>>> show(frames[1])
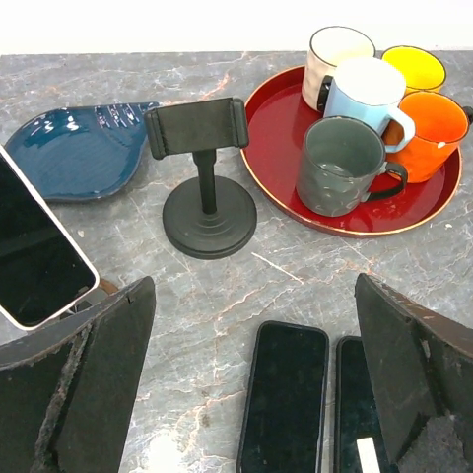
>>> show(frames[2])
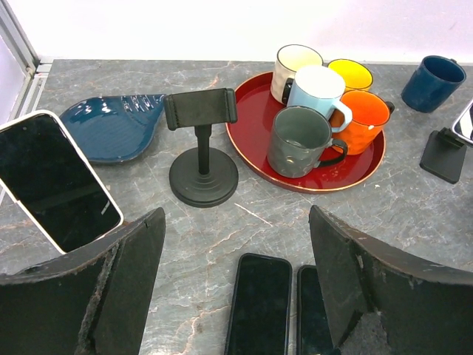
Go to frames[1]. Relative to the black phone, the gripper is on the left.
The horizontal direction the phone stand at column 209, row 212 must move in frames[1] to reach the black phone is right.
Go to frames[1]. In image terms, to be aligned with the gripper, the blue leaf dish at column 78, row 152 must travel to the right.
